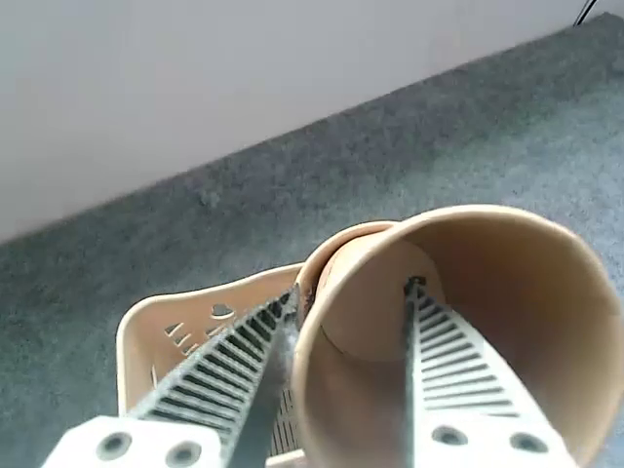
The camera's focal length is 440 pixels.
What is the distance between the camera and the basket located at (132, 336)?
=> 18.6cm
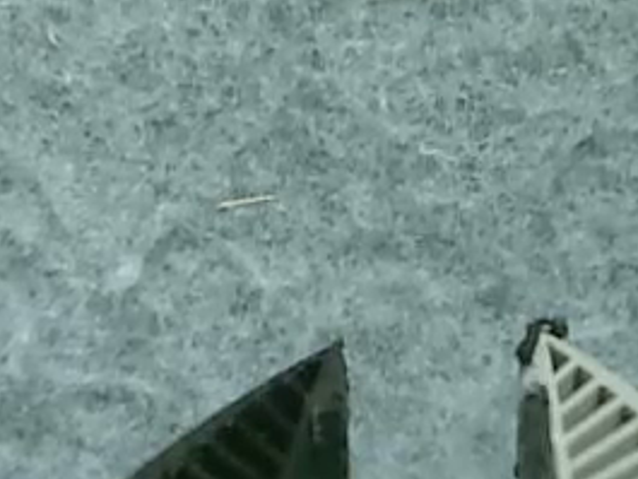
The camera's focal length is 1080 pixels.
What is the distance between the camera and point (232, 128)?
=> 14.9cm
